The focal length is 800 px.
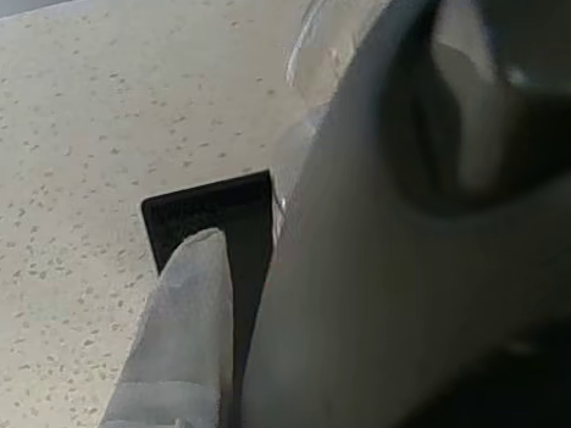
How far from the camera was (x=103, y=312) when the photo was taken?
13.31 inches

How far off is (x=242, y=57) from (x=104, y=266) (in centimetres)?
15.1

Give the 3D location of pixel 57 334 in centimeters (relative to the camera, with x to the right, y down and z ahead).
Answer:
(-9.8, 5.2, 33.1)

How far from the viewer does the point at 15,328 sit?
0.334m

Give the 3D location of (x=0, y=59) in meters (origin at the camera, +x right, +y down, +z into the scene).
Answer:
(-0.163, -0.088, 0.451)

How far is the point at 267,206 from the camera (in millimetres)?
362

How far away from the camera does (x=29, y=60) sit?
45.1cm

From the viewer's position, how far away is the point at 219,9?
1.552ft

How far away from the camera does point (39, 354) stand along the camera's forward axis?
0.325 metres

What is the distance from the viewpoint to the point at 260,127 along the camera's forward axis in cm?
40.7

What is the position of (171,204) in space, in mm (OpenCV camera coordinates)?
(-52, -4, 356)

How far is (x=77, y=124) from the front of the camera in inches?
16.29

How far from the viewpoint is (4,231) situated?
37.0 centimetres
